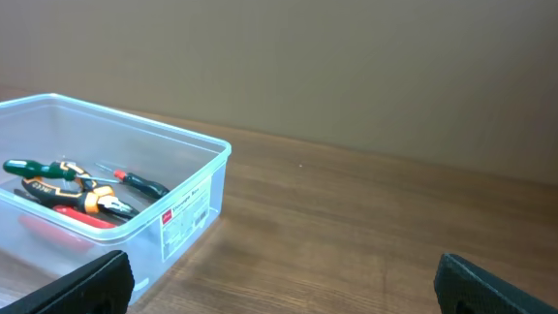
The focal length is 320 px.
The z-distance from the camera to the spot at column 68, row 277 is 0.074 m.
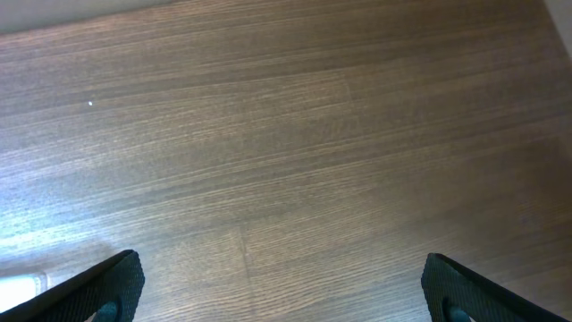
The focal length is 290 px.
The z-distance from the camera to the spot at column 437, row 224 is 0.336 m.
